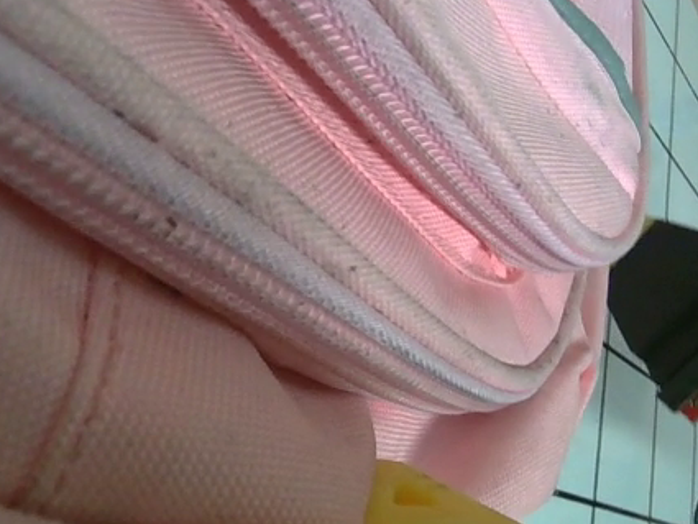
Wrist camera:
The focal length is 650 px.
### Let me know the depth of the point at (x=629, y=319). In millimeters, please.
The depth is 263 millimeters.

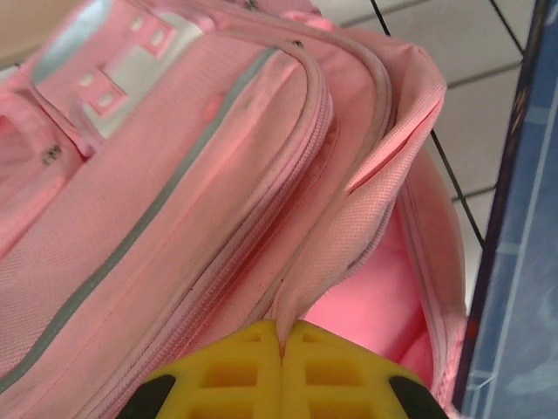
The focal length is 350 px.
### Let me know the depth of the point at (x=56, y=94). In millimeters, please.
The depth is 278 millimeters.

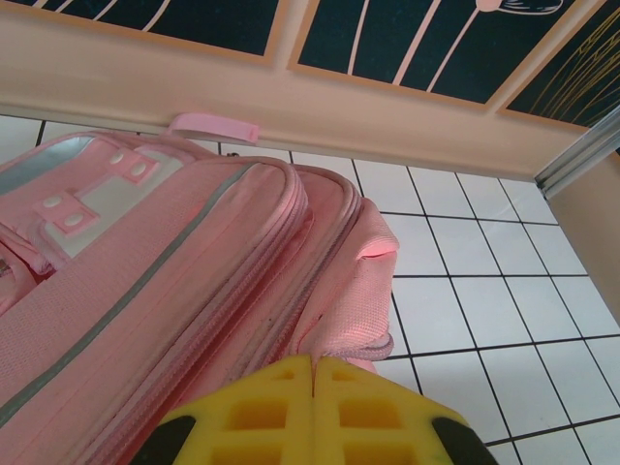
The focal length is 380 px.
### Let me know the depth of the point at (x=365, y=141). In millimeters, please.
The depth is 608 millimeters.

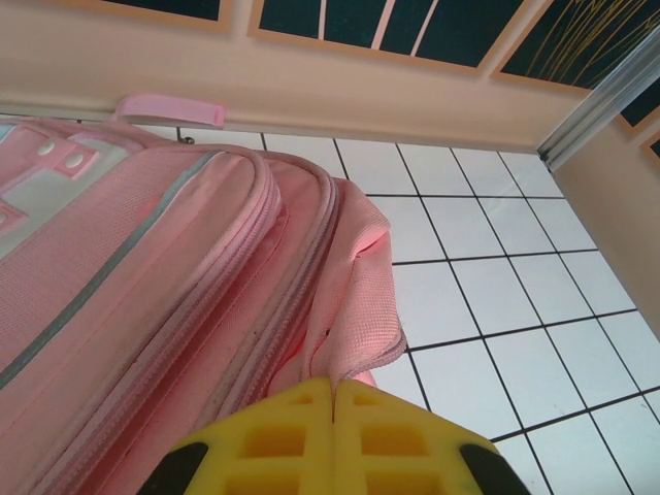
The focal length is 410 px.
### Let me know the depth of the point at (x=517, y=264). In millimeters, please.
The depth is 542 millimeters.

